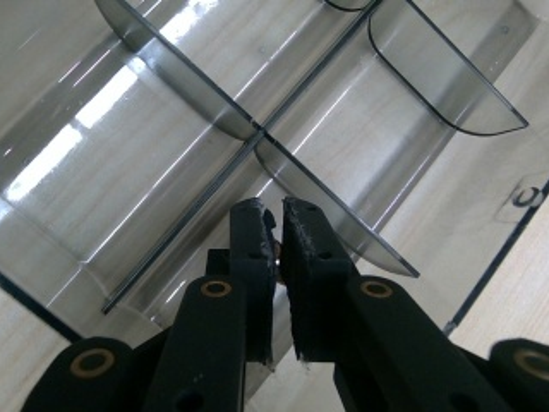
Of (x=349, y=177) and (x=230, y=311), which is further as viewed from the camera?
(x=349, y=177)

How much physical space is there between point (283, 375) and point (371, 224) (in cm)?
5.9

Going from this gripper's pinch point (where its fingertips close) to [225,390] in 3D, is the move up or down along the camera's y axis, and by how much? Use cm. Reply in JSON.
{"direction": "down", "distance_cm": 1.7}

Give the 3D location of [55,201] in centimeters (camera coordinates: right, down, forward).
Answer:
(-6.5, -0.1, 10.5)

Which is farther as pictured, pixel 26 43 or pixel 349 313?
pixel 26 43

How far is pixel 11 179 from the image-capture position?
0.102 m

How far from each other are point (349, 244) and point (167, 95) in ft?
0.250

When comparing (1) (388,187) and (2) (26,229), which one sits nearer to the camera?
(2) (26,229)

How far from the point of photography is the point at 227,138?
0.120 meters

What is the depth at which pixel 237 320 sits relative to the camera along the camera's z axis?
6.3 centimetres

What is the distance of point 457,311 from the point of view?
89 mm

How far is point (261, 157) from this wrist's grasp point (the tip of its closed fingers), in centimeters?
2.4

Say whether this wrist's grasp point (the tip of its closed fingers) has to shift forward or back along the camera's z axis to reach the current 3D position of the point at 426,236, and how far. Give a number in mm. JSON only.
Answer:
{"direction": "forward", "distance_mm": 23}

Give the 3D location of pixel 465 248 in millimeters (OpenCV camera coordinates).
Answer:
(52, 11, 106)

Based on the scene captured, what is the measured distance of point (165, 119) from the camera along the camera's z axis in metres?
0.115

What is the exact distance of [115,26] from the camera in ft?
0.354

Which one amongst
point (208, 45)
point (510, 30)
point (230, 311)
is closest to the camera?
point (230, 311)

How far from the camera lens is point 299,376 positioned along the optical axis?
0.123 m

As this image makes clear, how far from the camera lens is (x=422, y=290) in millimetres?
108

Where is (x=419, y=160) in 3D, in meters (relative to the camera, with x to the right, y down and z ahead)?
(0.052, -0.016, 0.139)

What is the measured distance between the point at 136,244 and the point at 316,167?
2.53 inches

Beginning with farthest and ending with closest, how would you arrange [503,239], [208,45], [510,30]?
[510,30]
[208,45]
[503,239]

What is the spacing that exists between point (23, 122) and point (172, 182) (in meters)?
0.047

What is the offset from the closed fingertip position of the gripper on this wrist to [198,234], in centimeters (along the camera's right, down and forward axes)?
(-2.3, 0.1, 0.3)

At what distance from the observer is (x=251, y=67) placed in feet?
0.404

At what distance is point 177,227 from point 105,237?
0.072 feet
